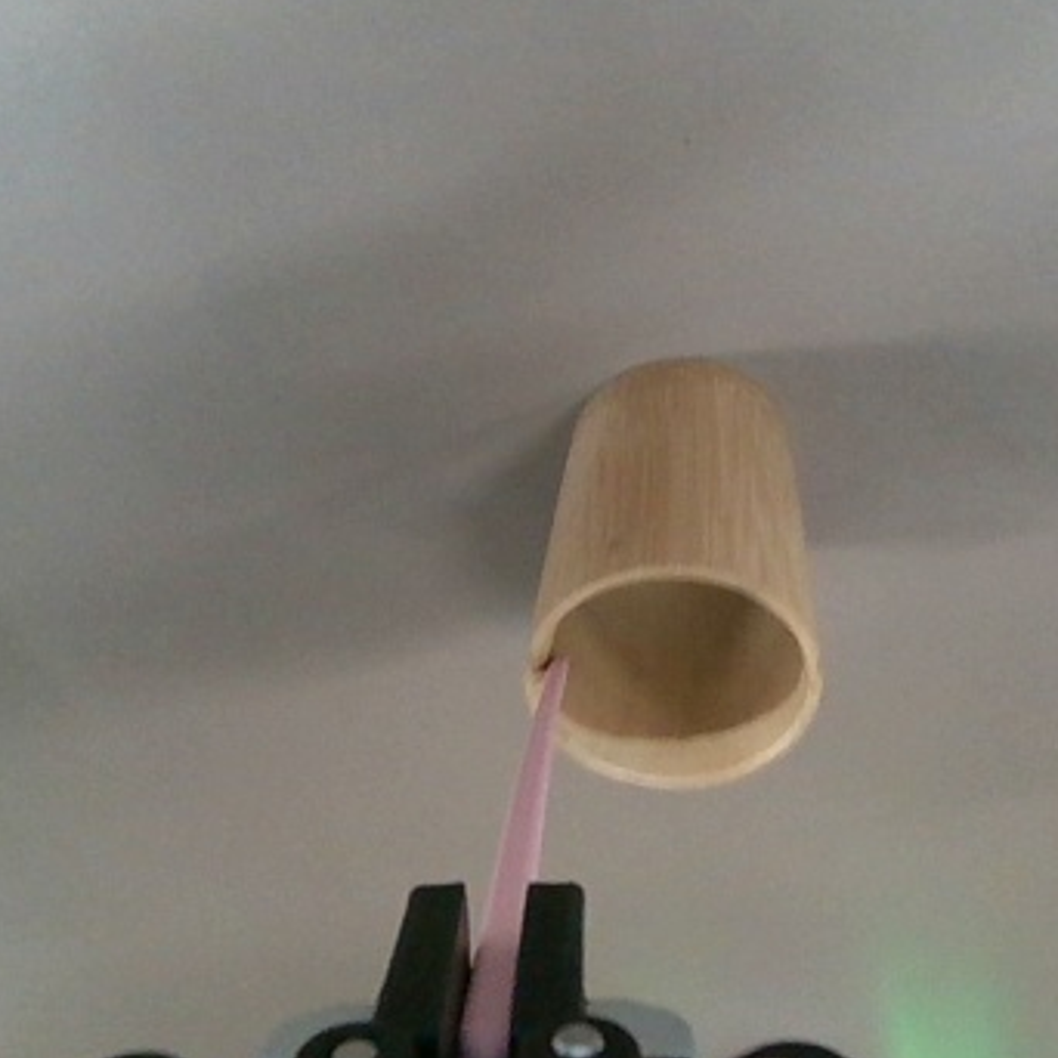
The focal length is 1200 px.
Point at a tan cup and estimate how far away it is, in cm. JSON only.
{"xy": [697, 641], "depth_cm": 39.3}
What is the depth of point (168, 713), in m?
0.53
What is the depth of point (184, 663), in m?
0.51
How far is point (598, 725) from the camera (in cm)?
35.6
